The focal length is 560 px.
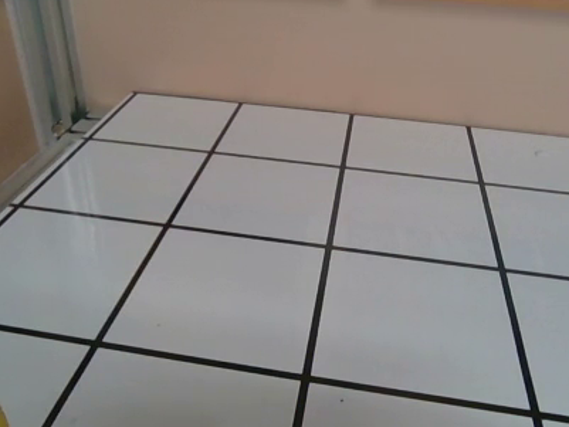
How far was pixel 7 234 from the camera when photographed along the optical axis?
1.090 feet

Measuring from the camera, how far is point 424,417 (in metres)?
0.234

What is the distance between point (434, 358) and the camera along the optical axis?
10.35 inches

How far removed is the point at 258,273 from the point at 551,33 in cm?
30.8

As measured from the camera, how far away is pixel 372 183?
1.307ft

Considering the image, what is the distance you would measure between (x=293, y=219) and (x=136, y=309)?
0.118 m

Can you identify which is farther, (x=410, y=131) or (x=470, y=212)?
(x=410, y=131)

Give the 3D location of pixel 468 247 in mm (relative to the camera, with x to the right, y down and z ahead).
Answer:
(111, 21, 338)

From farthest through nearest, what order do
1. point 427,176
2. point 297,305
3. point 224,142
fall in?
point 224,142
point 427,176
point 297,305

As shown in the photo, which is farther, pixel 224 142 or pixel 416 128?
pixel 416 128

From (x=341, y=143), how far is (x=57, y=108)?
0.865 ft

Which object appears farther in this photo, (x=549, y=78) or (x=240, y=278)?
(x=549, y=78)

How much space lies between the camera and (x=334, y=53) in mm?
475

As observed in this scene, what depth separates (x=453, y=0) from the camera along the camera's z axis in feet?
1.436

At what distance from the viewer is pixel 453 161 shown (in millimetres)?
432

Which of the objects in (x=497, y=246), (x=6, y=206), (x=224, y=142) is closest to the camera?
(x=497, y=246)

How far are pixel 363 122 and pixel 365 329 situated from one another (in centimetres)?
25.0

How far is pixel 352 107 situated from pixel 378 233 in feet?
0.602

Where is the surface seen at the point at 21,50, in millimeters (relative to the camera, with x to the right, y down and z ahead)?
(-222, -138, 473)

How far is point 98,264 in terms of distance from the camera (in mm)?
312

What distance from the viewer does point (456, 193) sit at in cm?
39.1

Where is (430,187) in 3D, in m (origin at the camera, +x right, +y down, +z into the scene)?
(0.103, -0.018, 0.395)

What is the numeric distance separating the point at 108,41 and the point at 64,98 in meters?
0.067
